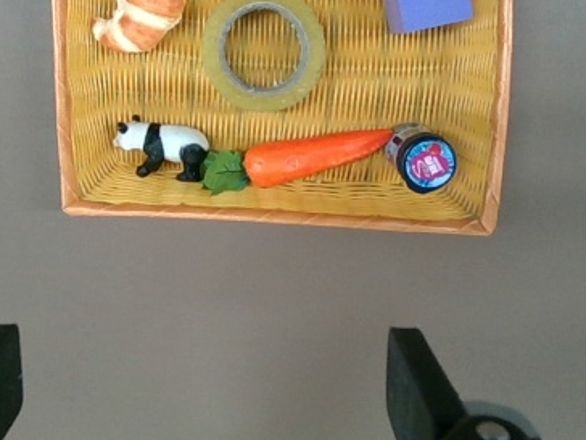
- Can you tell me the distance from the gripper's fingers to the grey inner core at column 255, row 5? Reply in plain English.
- roughly 42.8 centimetres
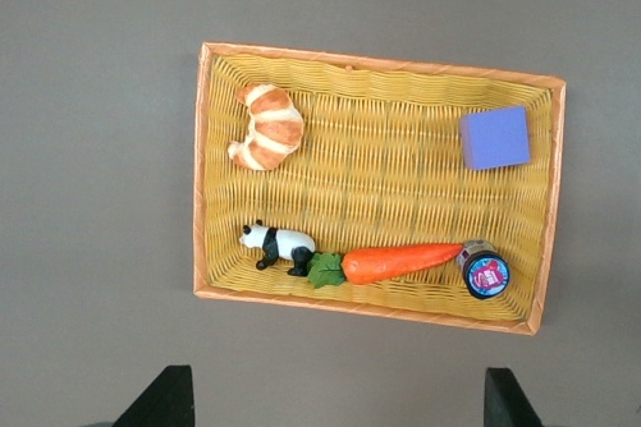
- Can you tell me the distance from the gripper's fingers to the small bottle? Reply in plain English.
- roughly 37.7 centimetres
